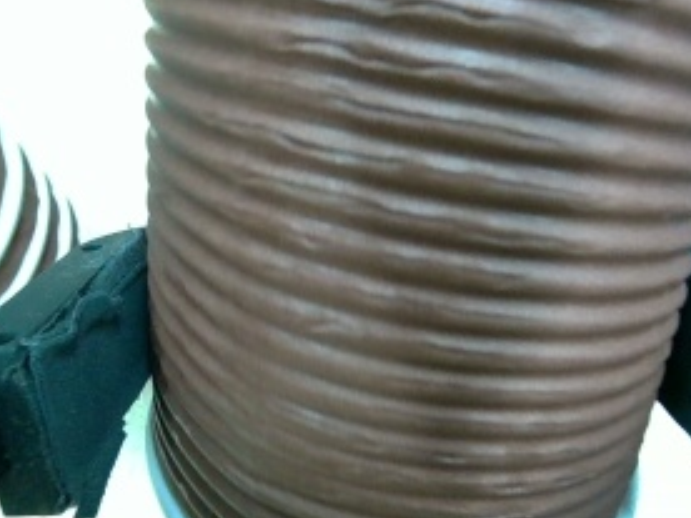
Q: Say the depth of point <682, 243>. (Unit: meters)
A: around 0.063 meters
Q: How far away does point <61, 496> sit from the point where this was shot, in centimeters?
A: around 7.1 centimeters
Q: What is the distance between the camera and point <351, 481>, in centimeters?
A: around 6.3 centimeters
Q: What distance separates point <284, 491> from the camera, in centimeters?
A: around 6.6 centimeters
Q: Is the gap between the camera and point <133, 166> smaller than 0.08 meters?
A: no
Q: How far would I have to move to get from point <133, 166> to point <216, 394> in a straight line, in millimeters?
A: around 152 millimeters
